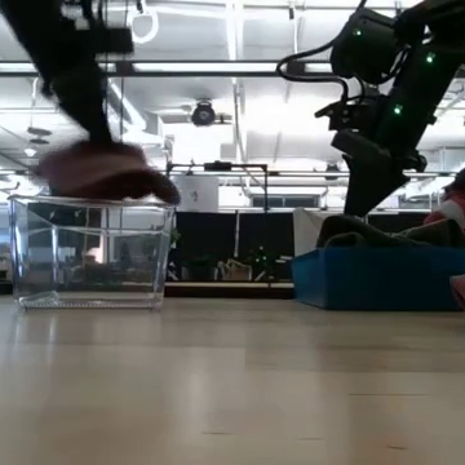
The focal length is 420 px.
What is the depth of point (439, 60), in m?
0.439
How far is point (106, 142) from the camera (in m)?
0.501
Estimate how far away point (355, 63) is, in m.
0.482
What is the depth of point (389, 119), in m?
0.471
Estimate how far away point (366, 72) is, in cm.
48.5
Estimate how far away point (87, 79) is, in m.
0.395
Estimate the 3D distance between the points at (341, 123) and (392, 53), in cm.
9.1
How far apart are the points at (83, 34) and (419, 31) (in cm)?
36.1
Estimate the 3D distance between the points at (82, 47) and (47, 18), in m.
0.039
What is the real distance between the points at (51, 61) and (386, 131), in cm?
36.7
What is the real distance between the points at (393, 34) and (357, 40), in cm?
3.8
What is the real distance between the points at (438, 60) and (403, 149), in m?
0.095
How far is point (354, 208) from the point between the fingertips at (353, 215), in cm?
2.8
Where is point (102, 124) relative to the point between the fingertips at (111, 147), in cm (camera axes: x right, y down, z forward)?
-0.3, -2.2, -2.5
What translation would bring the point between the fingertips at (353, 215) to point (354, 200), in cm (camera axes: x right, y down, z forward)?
-0.6, -1.6, -3.0
